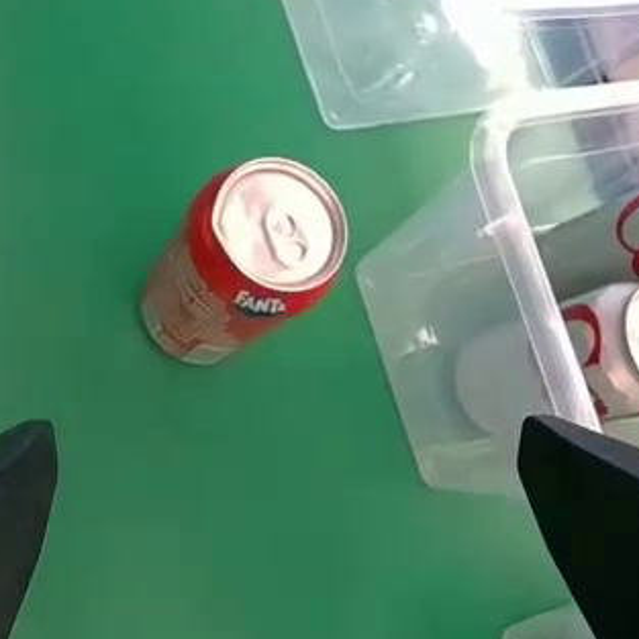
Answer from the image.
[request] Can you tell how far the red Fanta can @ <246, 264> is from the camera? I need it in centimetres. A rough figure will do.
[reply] The camera sees the red Fanta can @ <246, 264> at a depth of 25 centimetres.
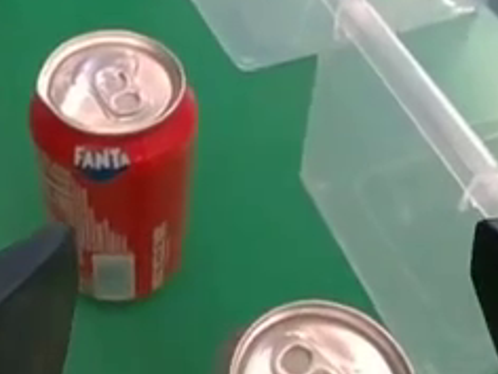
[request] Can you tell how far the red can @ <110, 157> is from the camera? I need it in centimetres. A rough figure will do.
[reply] The camera sees the red can @ <110, 157> at a depth of 25 centimetres.
